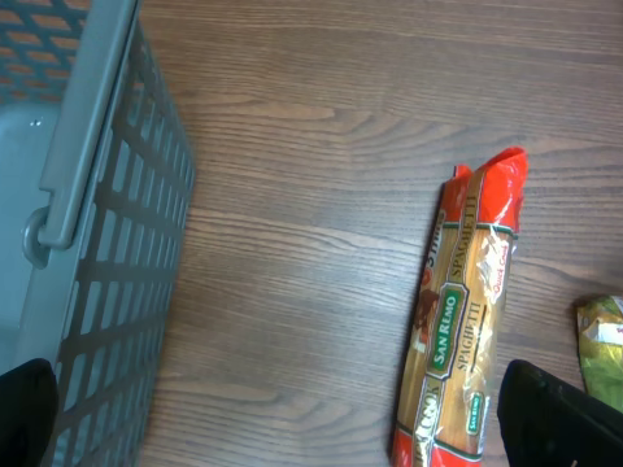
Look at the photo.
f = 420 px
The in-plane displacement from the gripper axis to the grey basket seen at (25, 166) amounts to 26.1 centimetres to the left and 5.8 centimetres down.
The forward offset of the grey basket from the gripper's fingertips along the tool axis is 35.9 centimetres.
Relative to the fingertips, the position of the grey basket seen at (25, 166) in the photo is higher.
